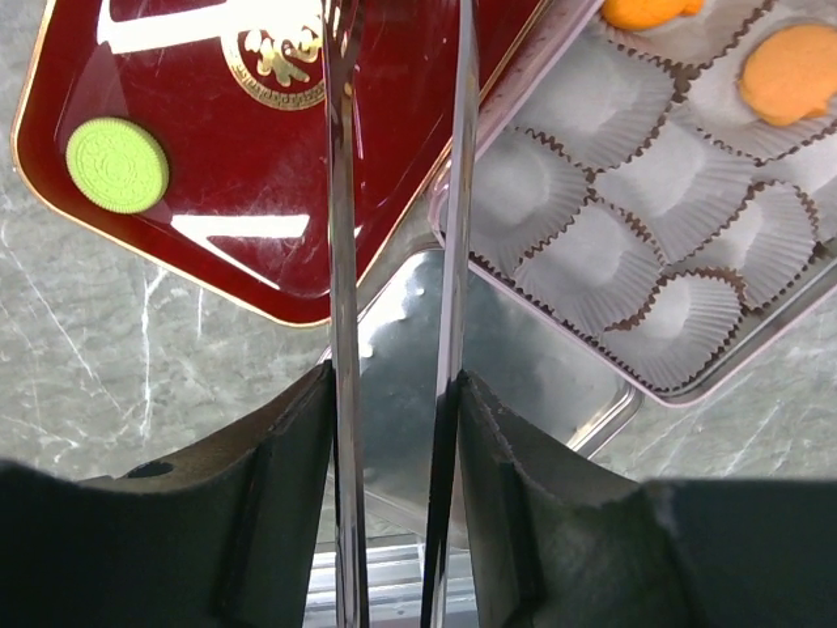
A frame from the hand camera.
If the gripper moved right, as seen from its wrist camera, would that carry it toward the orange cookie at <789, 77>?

yes

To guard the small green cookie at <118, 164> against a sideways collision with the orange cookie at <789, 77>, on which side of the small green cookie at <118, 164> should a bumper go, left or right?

right

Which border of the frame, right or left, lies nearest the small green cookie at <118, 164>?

left

